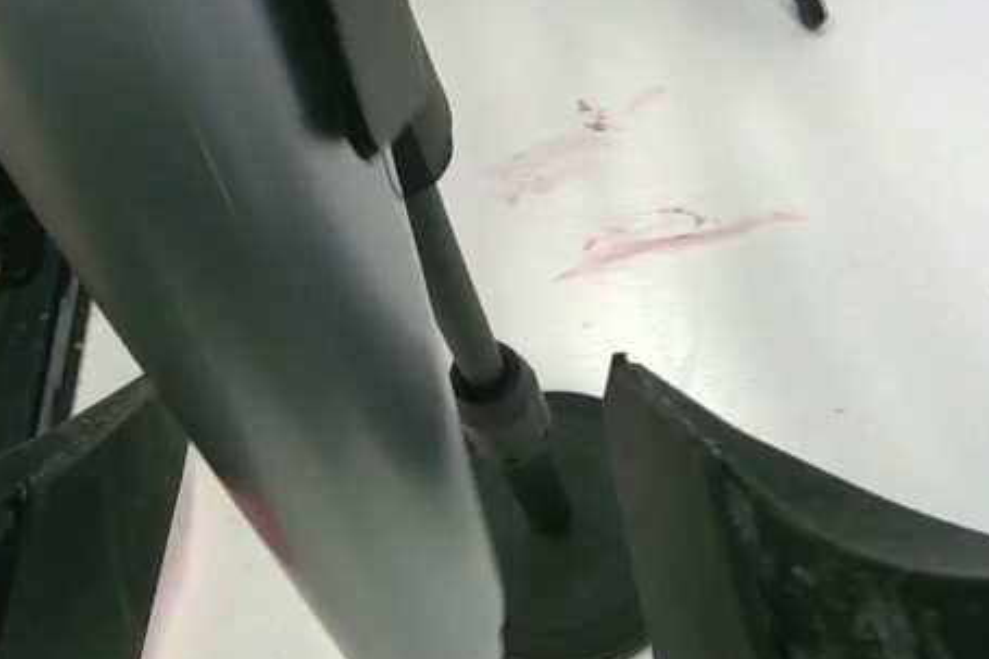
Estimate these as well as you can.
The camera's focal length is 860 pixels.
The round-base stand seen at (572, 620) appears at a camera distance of 31.2 cm.
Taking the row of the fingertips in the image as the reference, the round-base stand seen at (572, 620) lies below it.
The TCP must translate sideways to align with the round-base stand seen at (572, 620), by 5.8 cm right.
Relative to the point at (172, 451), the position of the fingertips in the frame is higher.
